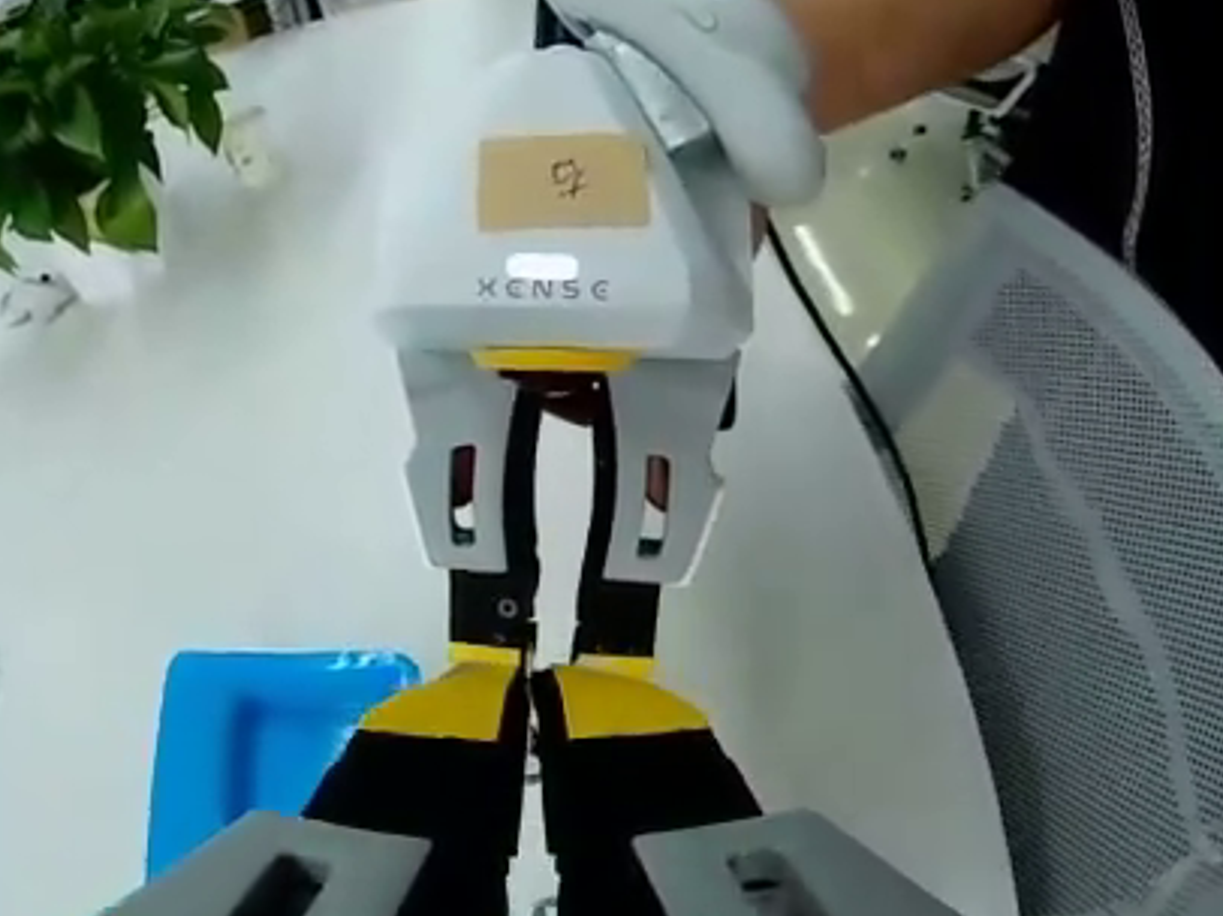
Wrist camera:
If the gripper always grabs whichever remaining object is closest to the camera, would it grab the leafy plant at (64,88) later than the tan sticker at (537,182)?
yes

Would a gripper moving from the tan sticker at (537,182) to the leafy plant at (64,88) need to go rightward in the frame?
no

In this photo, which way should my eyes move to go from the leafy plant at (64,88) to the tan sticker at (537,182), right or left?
right

